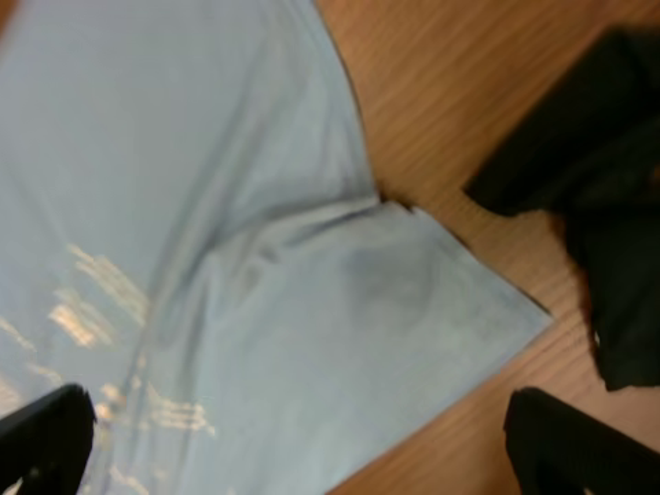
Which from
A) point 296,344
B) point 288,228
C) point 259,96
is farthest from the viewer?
point 296,344

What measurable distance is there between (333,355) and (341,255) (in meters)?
0.081

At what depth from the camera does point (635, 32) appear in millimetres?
256

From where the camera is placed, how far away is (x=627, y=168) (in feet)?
0.869

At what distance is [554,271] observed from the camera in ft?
0.990

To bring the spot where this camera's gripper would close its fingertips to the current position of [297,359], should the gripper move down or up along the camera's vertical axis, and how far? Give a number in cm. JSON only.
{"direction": "down", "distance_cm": 5.3}

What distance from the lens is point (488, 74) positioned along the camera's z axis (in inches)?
10.81

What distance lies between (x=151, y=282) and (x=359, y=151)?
0.194 metres

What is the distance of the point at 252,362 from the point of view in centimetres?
35.7

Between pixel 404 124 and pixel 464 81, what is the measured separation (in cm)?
4.2

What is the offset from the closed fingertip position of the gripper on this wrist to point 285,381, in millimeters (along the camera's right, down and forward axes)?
(-29, 73, 262)

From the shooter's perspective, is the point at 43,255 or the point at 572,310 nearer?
the point at 572,310

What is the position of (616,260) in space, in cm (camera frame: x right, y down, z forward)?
(16.9, 0.8, 27.5)

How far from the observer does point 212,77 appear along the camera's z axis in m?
0.298

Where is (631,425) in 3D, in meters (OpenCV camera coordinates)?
(0.210, 0.124, 0.324)

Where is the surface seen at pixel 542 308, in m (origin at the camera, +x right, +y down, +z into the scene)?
(0.142, 0.041, 0.310)

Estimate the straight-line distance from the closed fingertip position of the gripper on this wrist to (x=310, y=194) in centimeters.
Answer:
22.8

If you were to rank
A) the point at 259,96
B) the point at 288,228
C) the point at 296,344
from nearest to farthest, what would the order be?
1. the point at 259,96
2. the point at 288,228
3. the point at 296,344

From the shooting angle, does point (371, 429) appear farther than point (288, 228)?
Yes

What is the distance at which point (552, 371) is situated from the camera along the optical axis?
0.322 metres

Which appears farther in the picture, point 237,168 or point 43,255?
point 43,255

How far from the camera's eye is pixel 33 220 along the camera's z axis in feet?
1.151

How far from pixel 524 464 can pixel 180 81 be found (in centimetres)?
29.9

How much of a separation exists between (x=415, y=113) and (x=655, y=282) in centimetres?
17.5

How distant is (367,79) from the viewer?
0.934ft

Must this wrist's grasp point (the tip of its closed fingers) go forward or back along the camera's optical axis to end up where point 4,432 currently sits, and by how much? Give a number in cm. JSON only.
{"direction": "back", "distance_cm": 2.9}

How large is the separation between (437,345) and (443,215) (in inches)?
3.79
